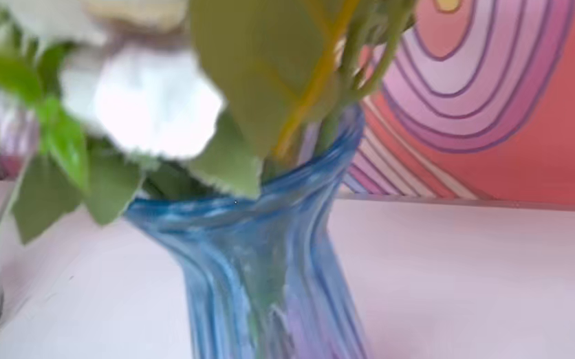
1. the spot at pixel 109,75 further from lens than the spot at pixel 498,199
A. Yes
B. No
B. No
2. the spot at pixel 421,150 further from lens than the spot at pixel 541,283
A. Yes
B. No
A. Yes
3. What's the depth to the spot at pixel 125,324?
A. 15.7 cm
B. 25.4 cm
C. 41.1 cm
C. 41.1 cm
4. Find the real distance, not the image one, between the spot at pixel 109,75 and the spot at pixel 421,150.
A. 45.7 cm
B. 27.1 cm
A. 45.7 cm
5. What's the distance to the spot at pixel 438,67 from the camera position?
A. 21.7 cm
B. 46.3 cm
B. 46.3 cm
